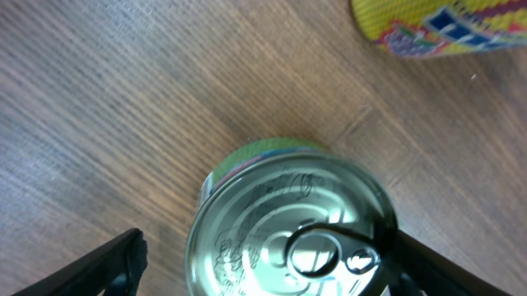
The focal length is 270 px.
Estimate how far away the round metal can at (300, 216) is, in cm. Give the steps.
Actual span ≈ 6.5 cm
Opposite edges: (197, 216), (394, 216)
Apparent span = 394 - 197 = 197 px
Distance from the camera = focal length · actual span / apparent span = 270 · 6.5 / 197 = 8.9 cm
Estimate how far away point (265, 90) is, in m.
0.109
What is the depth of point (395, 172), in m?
0.127
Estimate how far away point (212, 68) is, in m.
0.104
